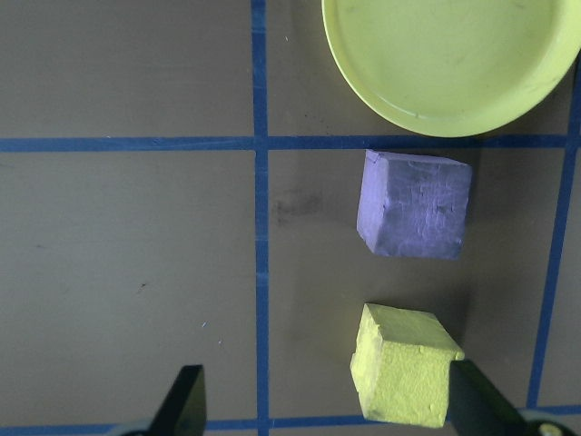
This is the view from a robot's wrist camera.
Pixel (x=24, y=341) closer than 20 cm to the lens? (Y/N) N
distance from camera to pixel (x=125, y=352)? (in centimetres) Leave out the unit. 34.4
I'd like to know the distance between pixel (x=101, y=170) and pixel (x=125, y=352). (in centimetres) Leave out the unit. 15.0
